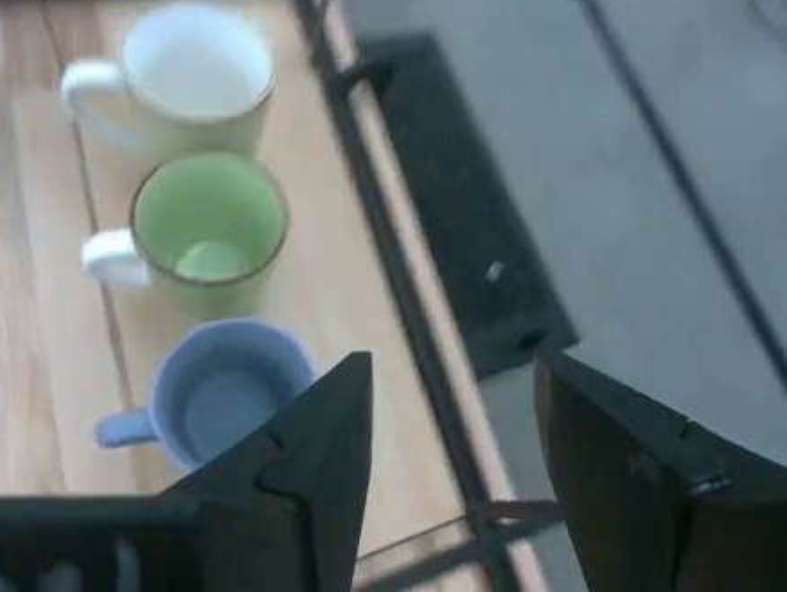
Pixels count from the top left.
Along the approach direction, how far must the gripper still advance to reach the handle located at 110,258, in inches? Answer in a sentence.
Ignoring sideways offset, the handle located at 110,258 is ahead of the fingertips along the gripper's axis by 9 in.

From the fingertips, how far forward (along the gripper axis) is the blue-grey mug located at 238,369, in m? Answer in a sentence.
The along-axis distance from the fingertips to the blue-grey mug located at 238,369 works out to 0.26 m.

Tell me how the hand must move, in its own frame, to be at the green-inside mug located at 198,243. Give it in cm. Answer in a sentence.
The fingertips will meet the green-inside mug located at 198,243 after a gripper-frame move of 14 cm to the left, 6 cm down and 27 cm forward.

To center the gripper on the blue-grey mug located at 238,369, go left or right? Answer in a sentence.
The lateral correction needed for the blue-grey mug located at 238,369 is to the left.

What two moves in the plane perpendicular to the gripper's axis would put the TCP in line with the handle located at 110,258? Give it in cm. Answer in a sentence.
To center the handle located at 110,258 on the tool axis, the gripper moves 18 cm to the left and 6 cm down.

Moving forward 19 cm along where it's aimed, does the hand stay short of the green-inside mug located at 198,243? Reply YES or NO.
YES.

